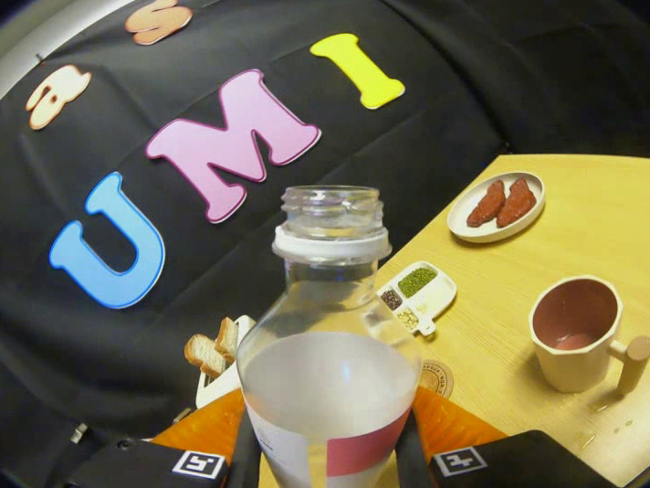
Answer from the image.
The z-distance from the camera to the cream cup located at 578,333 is 21 cm.
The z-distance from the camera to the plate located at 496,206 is 51 cm.
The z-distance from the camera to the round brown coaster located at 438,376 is 31 cm.
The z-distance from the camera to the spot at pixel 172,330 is 63 cm.
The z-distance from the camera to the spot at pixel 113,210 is 58 cm.
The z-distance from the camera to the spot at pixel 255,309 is 68 cm.
